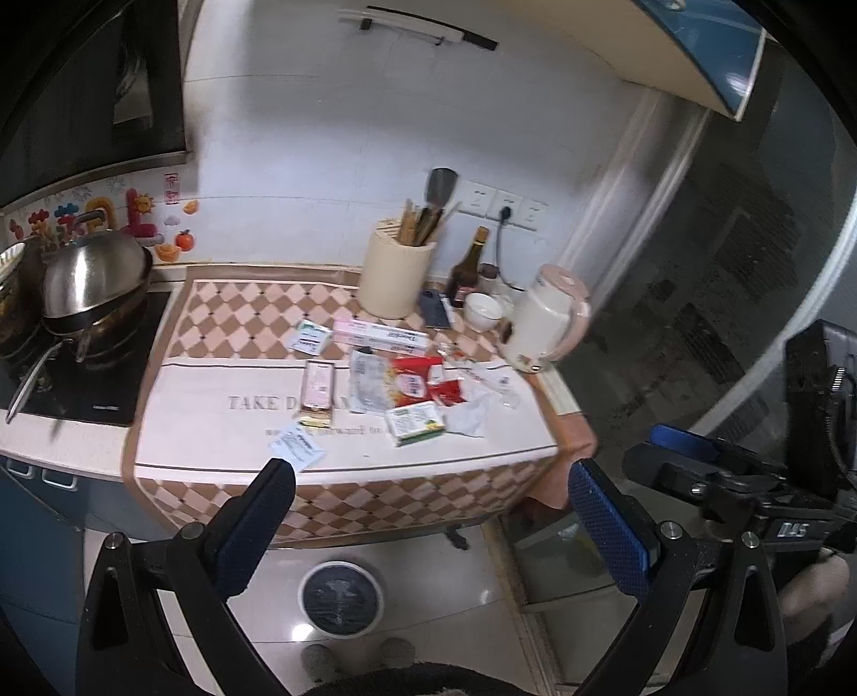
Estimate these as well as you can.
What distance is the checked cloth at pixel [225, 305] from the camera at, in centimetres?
66.1
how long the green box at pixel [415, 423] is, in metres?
0.100
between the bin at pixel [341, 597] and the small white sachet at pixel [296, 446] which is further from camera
bin
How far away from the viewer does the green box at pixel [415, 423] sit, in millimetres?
586
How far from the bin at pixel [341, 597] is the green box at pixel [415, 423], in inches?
31.1
